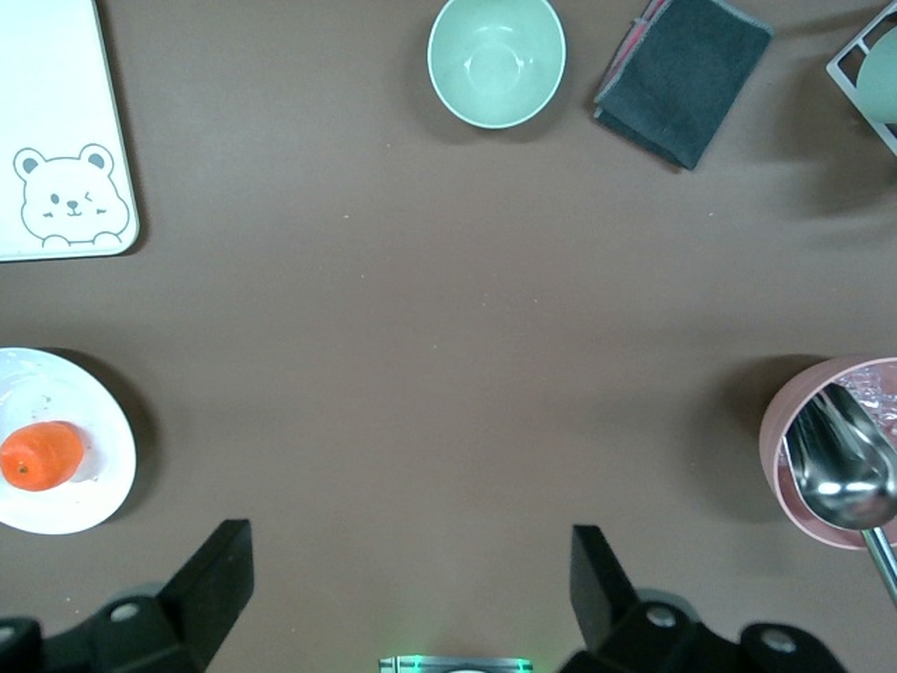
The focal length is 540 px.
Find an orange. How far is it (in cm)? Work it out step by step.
Position in the image: (42, 454)
Edges: (42, 422), (42, 490)
Size in the image = 490 - 422 = 68 px
Real size ≈ 7.3 cm
Depth = focal length * real size / size in the image = 540 * 7.3 / 68 = 58.0 cm
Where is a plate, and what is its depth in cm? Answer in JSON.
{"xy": [45, 386], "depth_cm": 61.0}
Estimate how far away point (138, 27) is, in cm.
52.8
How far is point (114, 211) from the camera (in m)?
0.567
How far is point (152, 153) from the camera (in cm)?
55.5
